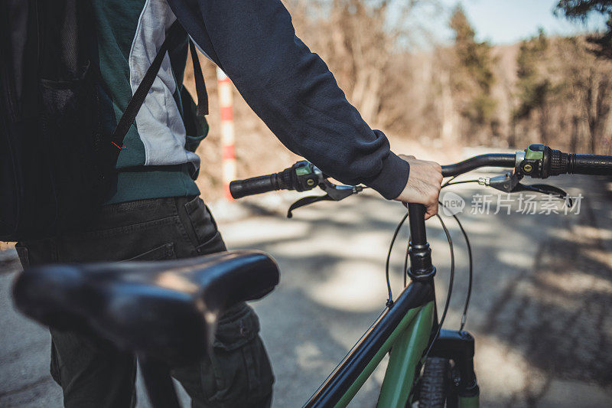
Prompt: width of the brake lever located at x=517, y=186? Tell me briefly.
Response: Maybe 1.0 inches.

Prompt: Jaw opening for the handlebar grip located at x=254, y=185? Tell me briefly.
Response: About 1.2 inches, judging by the image.

Prompt: What is the maximum extent of the brake lever located at x=517, y=186? Tell me briefly.
Response: close to 6.0 inches

Prompt: Distance of the brake lever located at x=517, y=186 relative to the green bicycle frame tube located at x=409, y=350? Answer in a sentence.
Response: I'd say 12.5 inches.

